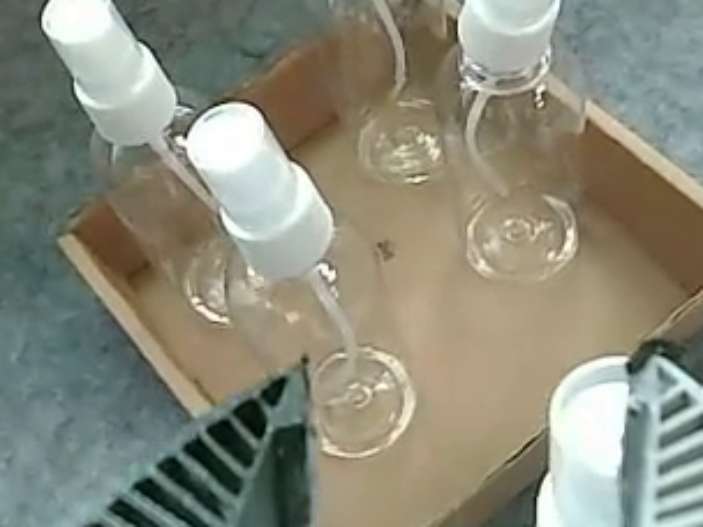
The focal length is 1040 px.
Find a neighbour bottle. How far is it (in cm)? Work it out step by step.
Location: (509, 123)
Edge pixels: (437, 94), (555, 90)
Span in pixels = √((555 − 437)² + (94 − 90)²) = 118 px
Actual span ≈ 3.1 cm
Depth = focal length × actual span / span in pixels = 1040 × 3.1 / 118 = 27.3 cm
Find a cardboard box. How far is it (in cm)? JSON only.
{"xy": [664, 250], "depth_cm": 32.9}
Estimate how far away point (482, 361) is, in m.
0.333
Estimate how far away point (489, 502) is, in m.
0.294
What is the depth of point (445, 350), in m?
0.337
